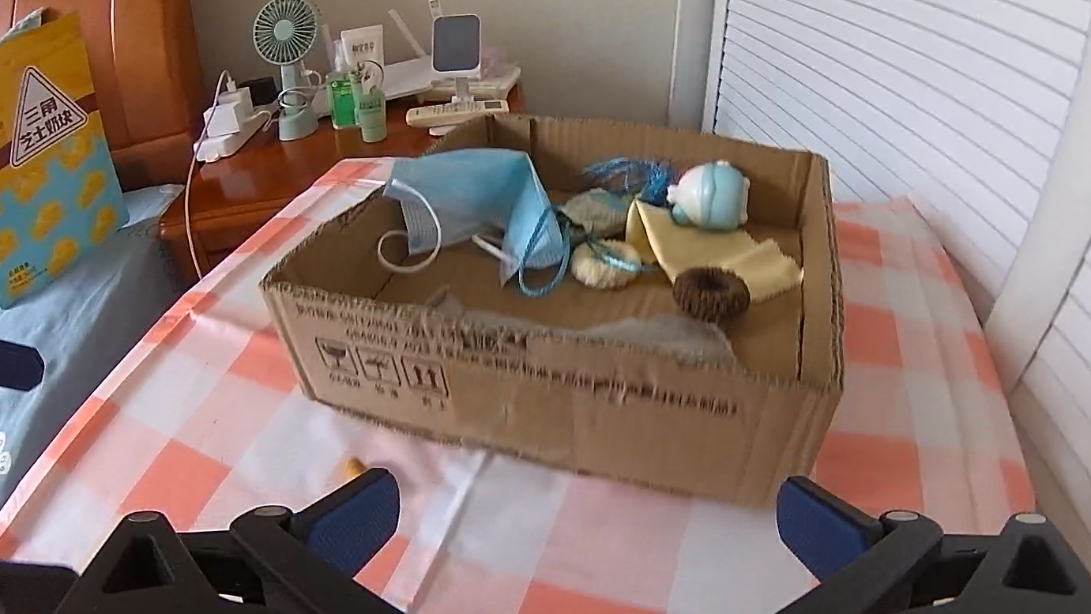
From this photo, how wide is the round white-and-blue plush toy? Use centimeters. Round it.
About 5 centimetres across.
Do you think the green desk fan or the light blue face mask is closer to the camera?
It looks like the light blue face mask is nearer.
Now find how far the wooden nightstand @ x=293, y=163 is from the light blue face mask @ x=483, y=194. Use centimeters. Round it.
The distance is about 47 centimetres.
